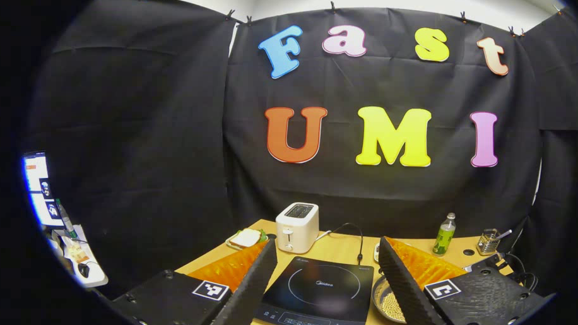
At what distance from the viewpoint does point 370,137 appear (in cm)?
78.7

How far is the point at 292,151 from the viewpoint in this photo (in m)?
0.926

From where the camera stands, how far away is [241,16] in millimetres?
1021

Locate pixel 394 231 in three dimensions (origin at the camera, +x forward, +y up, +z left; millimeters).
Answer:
(768, -365, -455)

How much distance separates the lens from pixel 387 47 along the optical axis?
71.3 cm

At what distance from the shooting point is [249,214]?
1047 millimetres

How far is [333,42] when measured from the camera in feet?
2.666

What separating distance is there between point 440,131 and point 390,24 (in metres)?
0.670

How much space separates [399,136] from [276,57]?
77.1 centimetres

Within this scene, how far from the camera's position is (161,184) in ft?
2.537

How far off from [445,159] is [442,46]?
0.646 metres

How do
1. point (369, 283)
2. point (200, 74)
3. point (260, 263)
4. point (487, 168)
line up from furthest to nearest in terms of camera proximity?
point (200, 74)
point (487, 168)
point (369, 283)
point (260, 263)

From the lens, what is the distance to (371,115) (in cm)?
77.8

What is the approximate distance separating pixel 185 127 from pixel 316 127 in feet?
2.017

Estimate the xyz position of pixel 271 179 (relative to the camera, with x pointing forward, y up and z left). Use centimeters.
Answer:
(97.8, -9.4, 8.6)

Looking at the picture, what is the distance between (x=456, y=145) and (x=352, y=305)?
80.0 centimetres

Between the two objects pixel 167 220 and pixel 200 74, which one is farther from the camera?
pixel 200 74

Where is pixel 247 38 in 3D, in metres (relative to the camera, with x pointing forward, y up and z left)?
(1.010, 0.844, 0.308)

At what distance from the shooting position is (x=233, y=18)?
36.18 inches

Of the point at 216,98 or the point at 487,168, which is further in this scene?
the point at 216,98

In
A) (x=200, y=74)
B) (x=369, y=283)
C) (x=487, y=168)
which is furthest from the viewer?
(x=200, y=74)

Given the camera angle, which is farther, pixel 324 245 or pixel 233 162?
pixel 233 162

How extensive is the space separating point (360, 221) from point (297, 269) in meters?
0.432
